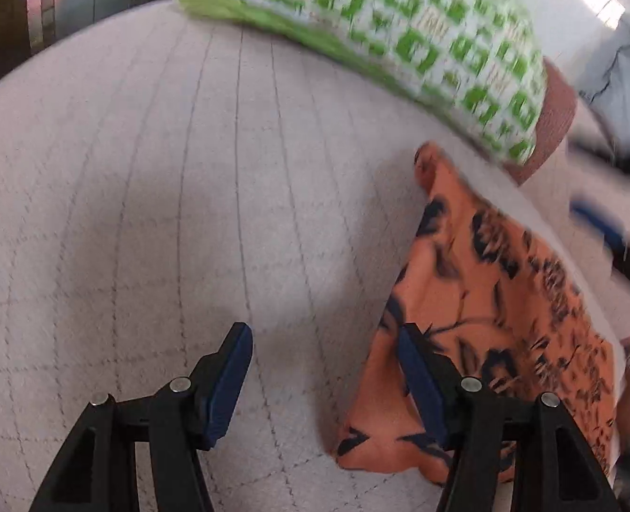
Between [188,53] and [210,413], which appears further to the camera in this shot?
[188,53]

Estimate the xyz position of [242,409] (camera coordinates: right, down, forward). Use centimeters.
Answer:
(-3.3, 7.0, 11.6)

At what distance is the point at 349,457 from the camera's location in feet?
0.34

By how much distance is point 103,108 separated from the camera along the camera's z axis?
0.489ft

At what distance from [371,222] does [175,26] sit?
0.31m

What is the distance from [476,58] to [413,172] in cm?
18.4

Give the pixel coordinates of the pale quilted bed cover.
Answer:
[135,212]

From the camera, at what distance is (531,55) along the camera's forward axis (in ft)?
0.74

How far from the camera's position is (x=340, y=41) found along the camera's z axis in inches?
10.51

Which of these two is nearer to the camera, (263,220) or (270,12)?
(263,220)

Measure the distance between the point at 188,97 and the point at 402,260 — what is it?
0.652ft

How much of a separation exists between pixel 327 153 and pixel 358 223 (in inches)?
2.42

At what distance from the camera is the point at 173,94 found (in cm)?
17.8

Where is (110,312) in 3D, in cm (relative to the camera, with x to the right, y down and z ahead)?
(-9.6, 2.6, 10.9)

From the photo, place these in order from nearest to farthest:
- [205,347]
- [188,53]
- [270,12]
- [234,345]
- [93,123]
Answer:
[234,345]
[205,347]
[93,123]
[188,53]
[270,12]

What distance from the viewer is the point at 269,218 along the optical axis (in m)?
0.16

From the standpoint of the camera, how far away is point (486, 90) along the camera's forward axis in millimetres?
263

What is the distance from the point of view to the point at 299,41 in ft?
0.92
